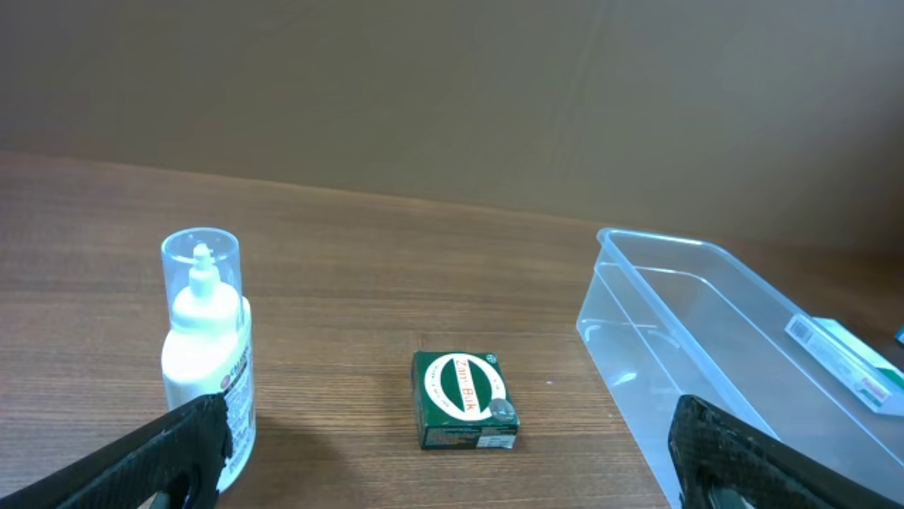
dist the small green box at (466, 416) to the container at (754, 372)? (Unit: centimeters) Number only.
25.7
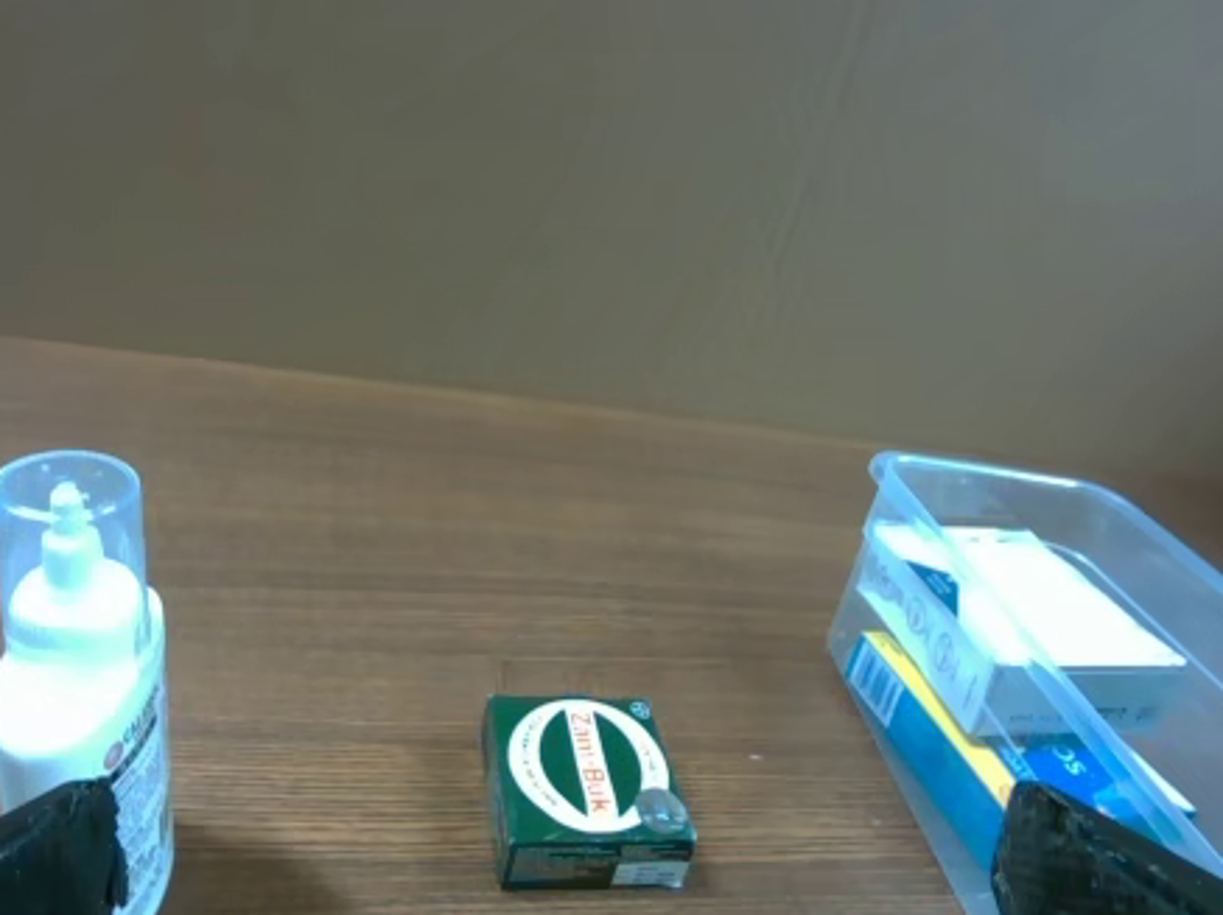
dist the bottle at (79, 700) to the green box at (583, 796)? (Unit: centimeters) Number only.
15.7
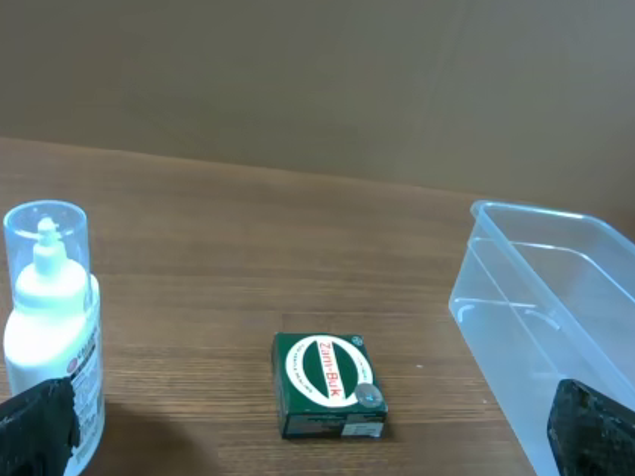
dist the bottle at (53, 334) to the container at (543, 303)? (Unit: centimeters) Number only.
26.9
